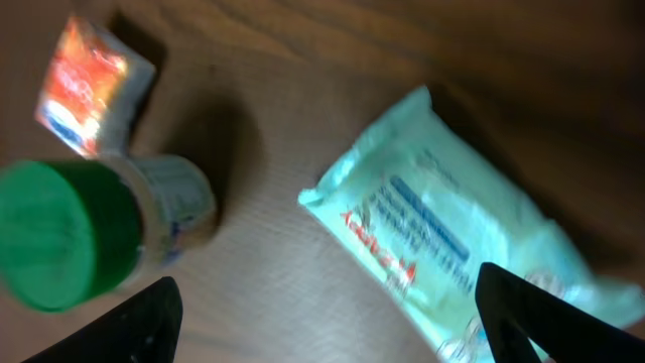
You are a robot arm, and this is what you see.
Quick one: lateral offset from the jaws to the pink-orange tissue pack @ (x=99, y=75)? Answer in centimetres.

For the pink-orange tissue pack @ (x=99, y=75): 13.1 centimetres to the left.

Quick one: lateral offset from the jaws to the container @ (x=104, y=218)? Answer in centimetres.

For the container @ (x=104, y=218): 8.9 centimetres to the left.

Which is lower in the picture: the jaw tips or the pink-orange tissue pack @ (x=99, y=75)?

In the picture, the jaw tips appear lower than the pink-orange tissue pack @ (x=99, y=75).

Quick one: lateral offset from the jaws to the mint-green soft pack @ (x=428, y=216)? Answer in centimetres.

For the mint-green soft pack @ (x=428, y=216): 4.8 centimetres to the right.

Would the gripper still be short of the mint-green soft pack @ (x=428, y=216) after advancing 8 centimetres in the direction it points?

no

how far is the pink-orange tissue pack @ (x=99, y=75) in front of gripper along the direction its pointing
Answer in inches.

Still 5.0 inches.

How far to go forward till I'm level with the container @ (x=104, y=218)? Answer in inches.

Something like 1.7 inches.

